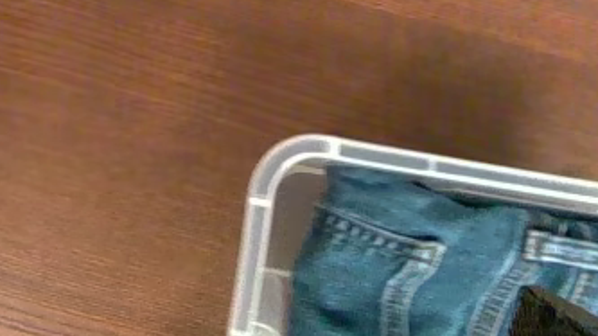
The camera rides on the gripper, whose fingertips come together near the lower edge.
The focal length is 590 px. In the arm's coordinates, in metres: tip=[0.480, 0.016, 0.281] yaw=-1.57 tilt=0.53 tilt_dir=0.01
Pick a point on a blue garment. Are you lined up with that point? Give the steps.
Blue garment: pixel (415, 266)
Where the gripper would land: (231, 199)
Gap right in the image ≈ 0.088 m
Gap up in the image ≈ -0.023 m
Image right, in the arm's axes = (cos(yaw), sin(yaw)) = (cos(-1.57), sin(-1.57)) = (0.001, -1.000)
Image up, in the arm's axes = (-sin(yaw), cos(yaw)) = (1.000, 0.001)
Move = gap right · image right + gap up · image up = 0.088 · (0.001, -1.000) + (-0.023) · (1.000, 0.001) = (-0.023, -0.088) m
Goal = tip + move = (0.480, 0.016) + (-0.023, -0.088) = (0.457, -0.072) m
Distance to move = √((-0.023)² + (-0.088)²) = 0.091 m
Lined up (within 0.02 m)? 0.091 ≥ 0.02, so no
